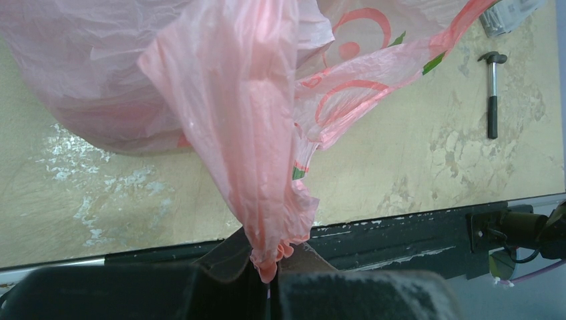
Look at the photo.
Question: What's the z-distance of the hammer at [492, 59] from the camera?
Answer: 53.7cm

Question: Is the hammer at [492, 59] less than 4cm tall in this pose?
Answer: yes

